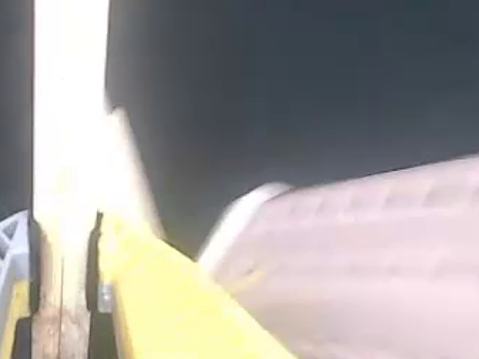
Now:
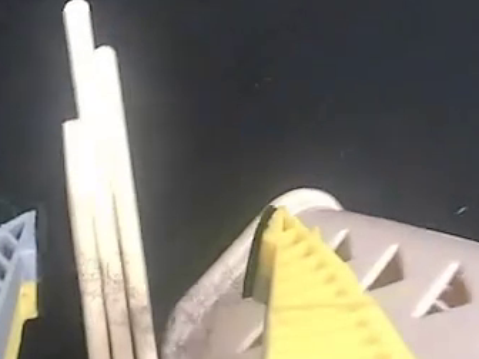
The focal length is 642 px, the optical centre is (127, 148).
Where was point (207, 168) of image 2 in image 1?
[207, 168]
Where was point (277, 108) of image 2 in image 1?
[246, 123]
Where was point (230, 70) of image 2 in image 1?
[209, 102]
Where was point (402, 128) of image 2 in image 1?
[340, 125]
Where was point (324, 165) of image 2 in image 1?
[289, 157]
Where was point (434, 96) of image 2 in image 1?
[357, 99]
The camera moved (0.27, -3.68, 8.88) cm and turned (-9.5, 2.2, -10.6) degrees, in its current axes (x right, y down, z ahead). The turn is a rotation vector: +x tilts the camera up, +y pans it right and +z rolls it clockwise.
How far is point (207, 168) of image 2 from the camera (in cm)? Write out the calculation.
Match in image 1: (207, 168)
Lens distortion: small
With the camera's turn undone = (207, 168) rotated by (9.5, -2.2, 10.6) degrees = (187, 74)
Disparity in y = 74 − 168 = -94 px
Pixels from centre = 74 − 148 = -74 px
Depth = (focal length × move down − pixels from centre × move ahead) ÷ disparity = (642 × (-3.68) − (-74) × 8.88) ÷ (-94) = (-2362.56 − (-657.12)) ÷ (-94) = -1705.44 ÷ (-94) = 18.1 cm
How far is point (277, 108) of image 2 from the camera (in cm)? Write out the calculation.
Match in image 1: (246, 123)
Lens distortion: small
With the camera's turn undone = (246, 123) rotated by (9.5, -2.2, 10.6) degrees = (235, 36)
Disparity in y = 36 − 108 = -72 px
Pixels from centre = 36 − 148 = -112 px
Depth = (focal length × move down − pixels from centre × move ahead) ÷ disparity = (642 × (-3.68) − (-112) × 8.88) ÷ (-72) = (-2362.56 − (-994.56)) ÷ (-72) = -1368 ÷ (-72) = 19.0 cm
